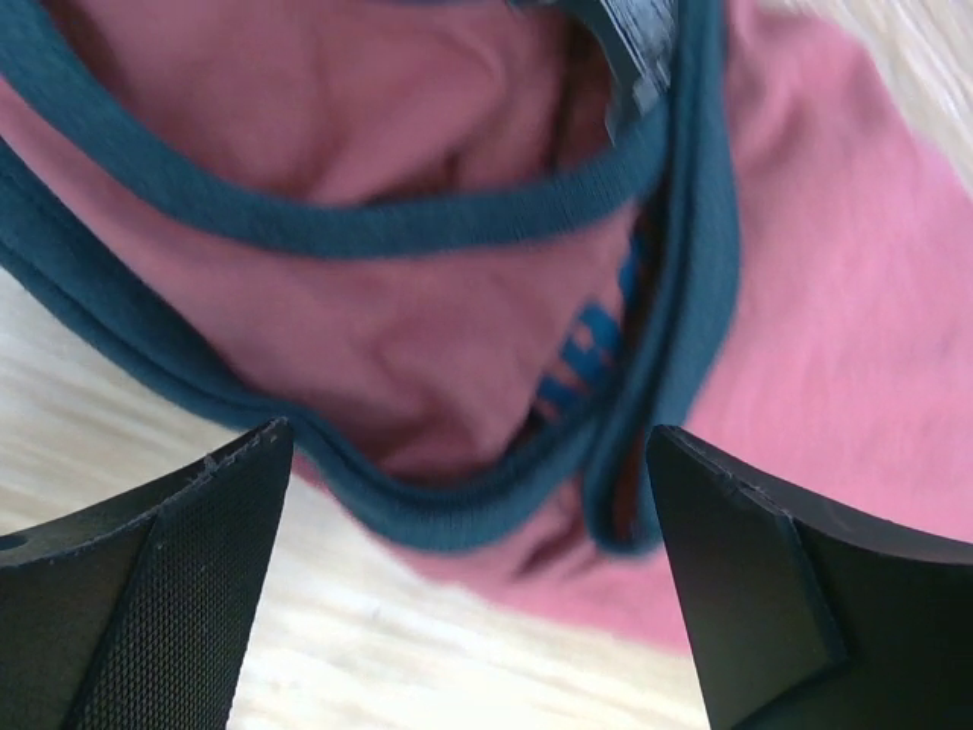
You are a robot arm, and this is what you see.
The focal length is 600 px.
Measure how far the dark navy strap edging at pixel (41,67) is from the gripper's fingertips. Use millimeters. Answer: 124
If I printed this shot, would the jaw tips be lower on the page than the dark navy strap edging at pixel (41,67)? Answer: yes
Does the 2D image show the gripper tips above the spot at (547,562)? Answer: yes
